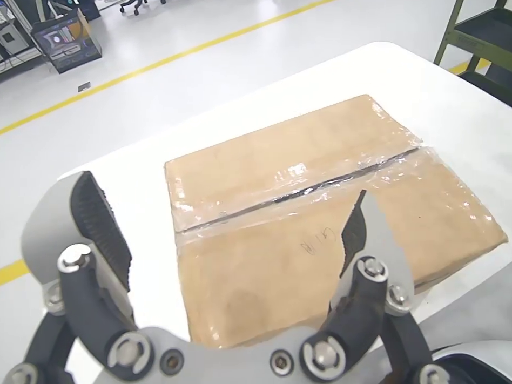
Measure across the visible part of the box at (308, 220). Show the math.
Actual span ≈ 30.6 cm
Opposite edges: (178, 265), (451, 171)
Apparent span = √((451 − 178)² + (265 − 171)²) = 289 px
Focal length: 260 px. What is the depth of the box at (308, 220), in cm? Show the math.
Depth = focal length × actual span ÷ apparent span = 260 × 30.6 ÷ 289 = 27.5 cm
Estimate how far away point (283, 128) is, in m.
0.358
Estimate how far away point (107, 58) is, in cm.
245.8
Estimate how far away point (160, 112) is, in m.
1.769
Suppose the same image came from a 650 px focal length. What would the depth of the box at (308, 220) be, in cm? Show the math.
Depth = focal length × actual span ÷ apparent span = 650 × 30.6 ÷ 289 = 68.8 cm
